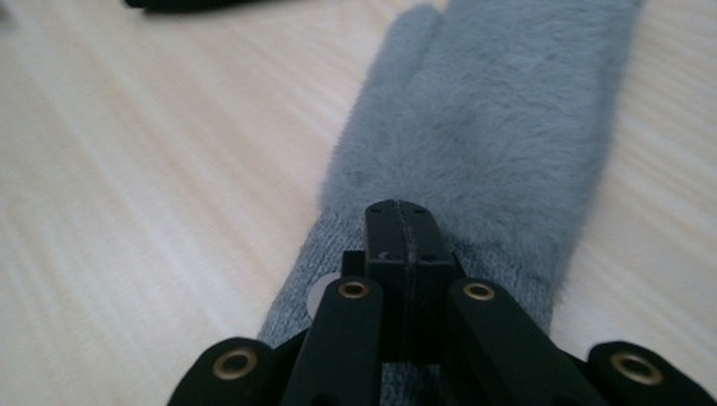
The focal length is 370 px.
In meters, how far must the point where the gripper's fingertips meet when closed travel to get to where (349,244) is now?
0.018

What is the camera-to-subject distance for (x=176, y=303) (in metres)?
0.142

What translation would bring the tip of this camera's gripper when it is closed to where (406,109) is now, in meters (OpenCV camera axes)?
(0.013, -0.048, 0.051)

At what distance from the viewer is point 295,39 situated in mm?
185

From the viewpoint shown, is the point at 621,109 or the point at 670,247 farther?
the point at 621,109

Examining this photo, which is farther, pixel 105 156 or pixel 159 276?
pixel 105 156

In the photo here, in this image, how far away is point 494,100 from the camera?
0.162 meters

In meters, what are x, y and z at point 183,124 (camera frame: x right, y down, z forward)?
(-0.082, -0.037, 0.171)

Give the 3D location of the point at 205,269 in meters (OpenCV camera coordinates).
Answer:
(-0.061, 0.027, 0.146)

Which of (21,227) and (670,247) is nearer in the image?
(670,247)

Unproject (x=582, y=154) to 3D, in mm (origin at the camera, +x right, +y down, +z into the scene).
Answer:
(86, -18, 140)

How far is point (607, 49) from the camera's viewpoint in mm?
166

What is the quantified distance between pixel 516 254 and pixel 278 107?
4.71 inches

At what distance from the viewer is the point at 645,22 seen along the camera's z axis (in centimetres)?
17.5

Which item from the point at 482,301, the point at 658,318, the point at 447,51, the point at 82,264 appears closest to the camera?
the point at 482,301

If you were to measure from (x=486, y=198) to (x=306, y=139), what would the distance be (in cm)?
8.0

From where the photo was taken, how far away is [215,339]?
0.136 metres

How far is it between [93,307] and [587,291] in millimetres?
188

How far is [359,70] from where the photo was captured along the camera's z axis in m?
0.175

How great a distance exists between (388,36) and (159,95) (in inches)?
4.53

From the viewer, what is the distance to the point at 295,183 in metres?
0.157

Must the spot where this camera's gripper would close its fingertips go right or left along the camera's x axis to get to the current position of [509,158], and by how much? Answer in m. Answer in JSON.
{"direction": "right", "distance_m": 0.050}

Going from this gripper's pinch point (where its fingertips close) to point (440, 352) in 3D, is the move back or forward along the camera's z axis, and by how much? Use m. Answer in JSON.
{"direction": "back", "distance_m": 0.034}

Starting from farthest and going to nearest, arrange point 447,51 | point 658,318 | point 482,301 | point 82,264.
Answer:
point 447,51, point 82,264, point 658,318, point 482,301

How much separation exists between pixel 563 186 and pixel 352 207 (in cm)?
7.7

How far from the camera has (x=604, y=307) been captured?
0.131 m

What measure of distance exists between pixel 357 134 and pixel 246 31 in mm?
87
